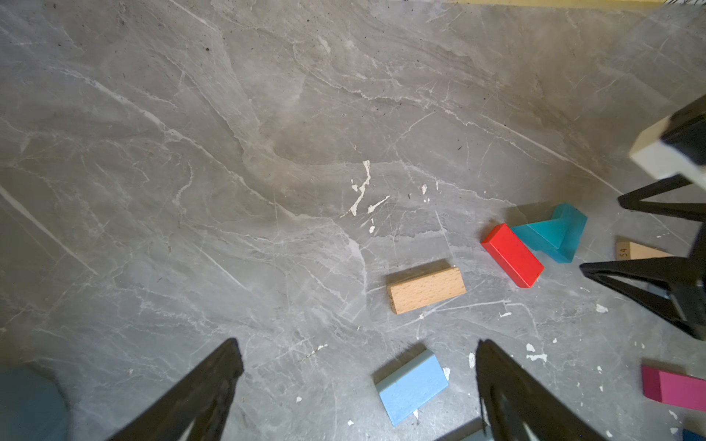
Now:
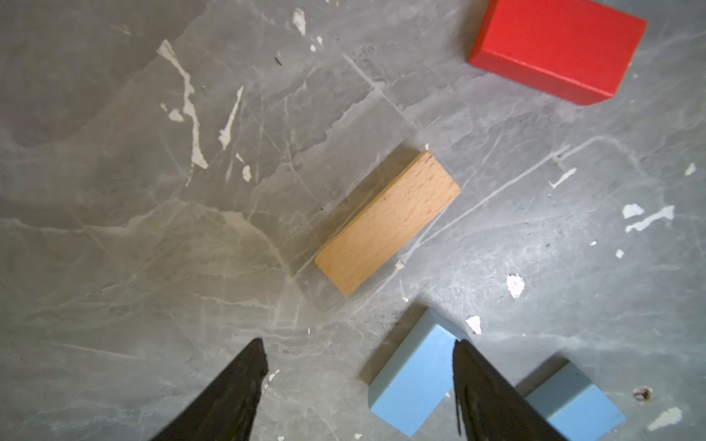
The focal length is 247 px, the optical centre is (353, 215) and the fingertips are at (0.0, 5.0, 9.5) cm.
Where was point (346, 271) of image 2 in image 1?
[403, 300]
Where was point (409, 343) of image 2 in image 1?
[412, 363]
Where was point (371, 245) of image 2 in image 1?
[419, 294]
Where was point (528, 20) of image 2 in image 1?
[506, 242]
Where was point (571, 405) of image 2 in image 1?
out of view
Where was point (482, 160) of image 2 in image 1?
[475, 286]
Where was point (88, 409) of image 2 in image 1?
[181, 305]
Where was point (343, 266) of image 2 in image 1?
[402, 297]
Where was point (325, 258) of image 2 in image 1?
[394, 289]
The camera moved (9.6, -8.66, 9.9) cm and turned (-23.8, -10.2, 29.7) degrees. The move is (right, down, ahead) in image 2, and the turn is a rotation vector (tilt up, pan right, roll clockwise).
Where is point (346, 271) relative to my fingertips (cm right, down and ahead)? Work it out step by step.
In image 1: (403, 300)
Lens distortion: small
Corrected for the turn = (403, 300) rotated by (23.8, 10.2, -29.7) degrees = (458, 152)
Disparity in y = 152 - 271 = -119 px
Pixels from centre = 152 - 215 = -63 px
Depth = (focal length * move down - pixels from centre * move ahead) / disparity = (247 * (-8.66) - (-63) * 9.9) / (-119) = (-2139.02 - (-623.7)) / (-119) = -1515.32 / (-119) = 12.7 cm
Right of the camera: about -0.4 cm
Down from the camera: about 2.7 cm
From the fingertips = (right, down, depth) - fingertips = (-0.4, 2.7, 12.7) - (0.0, 5.0, 9.5) = (-0.4, -2.3, 3.2) cm
Between the fingers? no
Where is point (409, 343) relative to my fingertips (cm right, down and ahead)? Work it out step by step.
In image 1: (412, 363)
Lens distortion: small
Corrected for the turn = (412, 363) rotated by (23.8, 10.2, -29.7) degrees = (489, 200)
Disparity in y = 200 - 343 = -143 px
Pixels from centre = 200 - 215 = -15 px
Depth = (focal length * move down - pixels from centre * move ahead) / disparity = (247 * (-8.66) - (-15) * 9.9) / (-143) = (-2139.02 - (-148.5)) / (-143) = -1990.52 / (-143) = 13.9 cm
Right of the camera: about 3.1 cm
Down from the camera: about 6.7 cm
From the fingertips = (right, down, depth) - fingertips = (3.1, 6.7, 13.9) - (0.0, 5.0, 9.5) = (3.1, 1.7, 4.4) cm
Between the fingers? no
